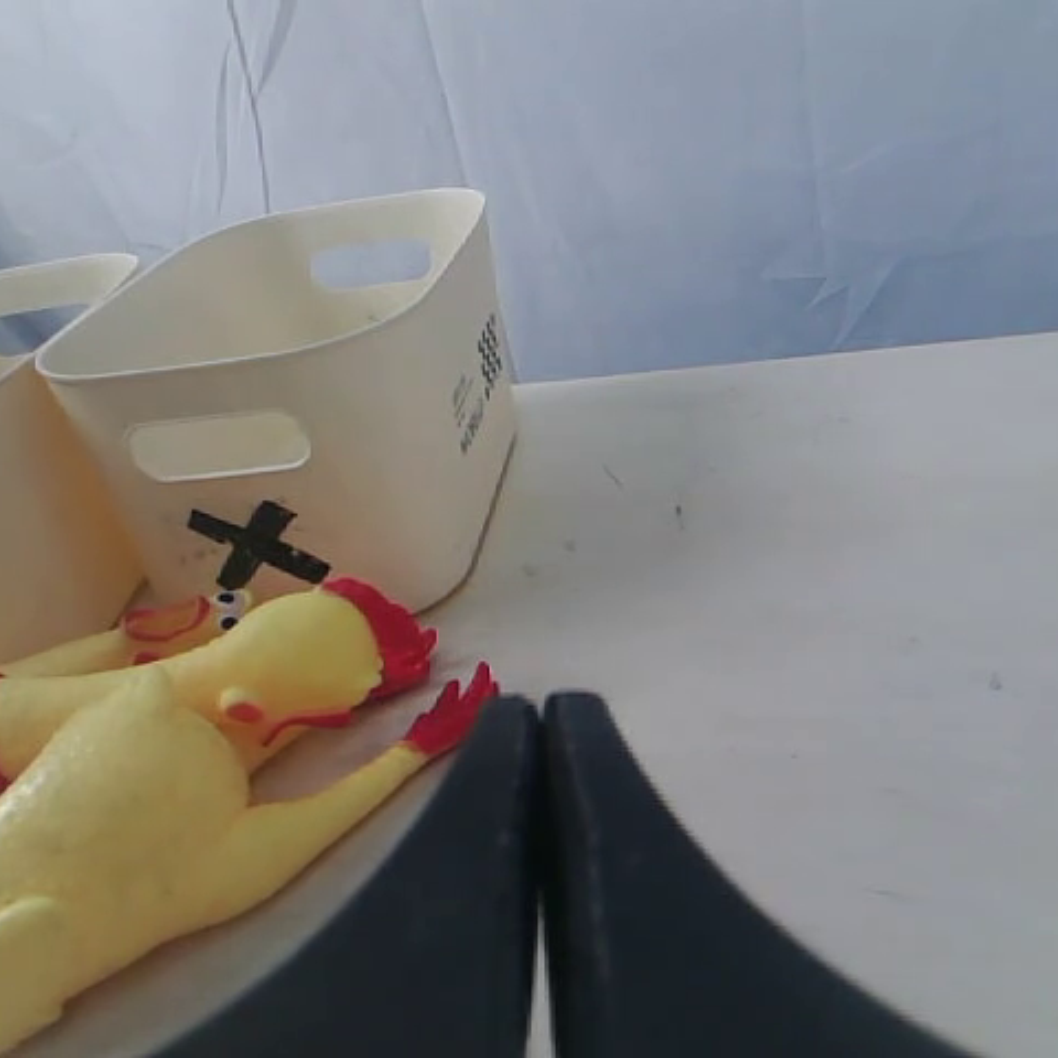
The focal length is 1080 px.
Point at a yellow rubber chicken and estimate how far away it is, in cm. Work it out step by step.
Location: (131, 843)
Edges: (78, 716), (230, 916)
Apparent size = sqrt((230 - 78)^2 + (916 - 716)^2) = 251 px
Real size: about 8.1 cm
Distance = focal length * real size / apparent size = 1080 * 8.1 / 251 = 34.9 cm
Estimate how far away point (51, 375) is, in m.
0.441
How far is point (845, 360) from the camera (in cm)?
64.7
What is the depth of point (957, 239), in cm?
73.9
